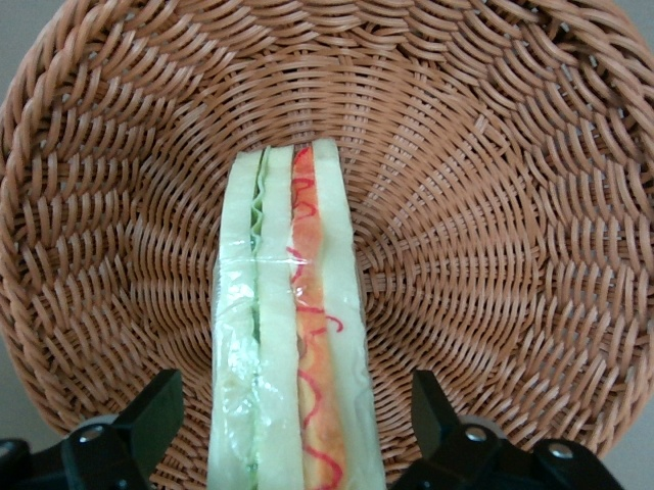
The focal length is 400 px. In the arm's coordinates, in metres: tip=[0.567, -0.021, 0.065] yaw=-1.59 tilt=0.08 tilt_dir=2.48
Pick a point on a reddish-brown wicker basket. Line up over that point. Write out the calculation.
Reddish-brown wicker basket: at (489, 204)
Spot straight below the gripper: (300, 377)
Offset right in the image ≈ 0.090 m
Offset up in the image ≈ 0.065 m
Image right, in the arm's axes = (cos(yaw), sin(yaw)) = (cos(-1.59), sin(-1.59)) = (-0.019, -1.000)
Image up, in the arm's axes = (-sin(yaw), cos(yaw)) = (1.000, -0.019)
Move = offset right × image right + offset up × image up = 0.090 × (-0.019, -1.000) + 0.065 × (1.000, -0.019) = (0.063, -0.091) m
New position = tip + move = (0.567, -0.021) + (0.063, -0.091) = (0.630, -0.112) m
Distance to move = √(0.063² + (-0.091)²) = 0.111 m
Lined up before the move (within 0.02 m)? 0.111 ≥ 0.02, so no
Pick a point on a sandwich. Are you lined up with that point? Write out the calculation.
Sandwich: at (291, 337)
Spot straight below the gripper: (300, 377)
Offset right in the image ≈ 0.001 m
Offset up in the image ≈ 0.033 m
Image right, in the arm's axes = (cos(yaw), sin(yaw)) = (cos(-1.59), sin(-1.59)) = (-0.019, -1.000)
Image up, in the arm's axes = (-sin(yaw), cos(yaw)) = (1.000, -0.019)
Move = offset right × image right + offset up × image up = 0.001 × (-0.019, -1.000) + 0.033 × (1.000, -0.019) = (0.033, -0.002) m
New position = tip + move = (0.567, -0.021) + (0.033, -0.002) = (0.600, -0.023) m
Distance to move = √(0.033² + (-0.002)²) = 0.033 m
Lined up (within 0.02 m)? 0.033 ≥ 0.02, so no
